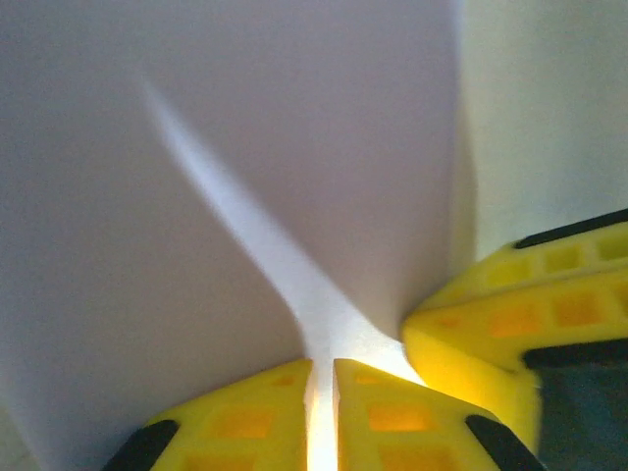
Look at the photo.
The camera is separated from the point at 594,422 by 6.4 centimeters.
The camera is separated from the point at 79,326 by 6.5 centimeters.
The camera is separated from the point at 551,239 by 9.6 centimeters.
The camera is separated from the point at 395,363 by 10.8 centimeters.
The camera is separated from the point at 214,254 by 7.2 centimeters.
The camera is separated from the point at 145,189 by 6.3 centimeters.
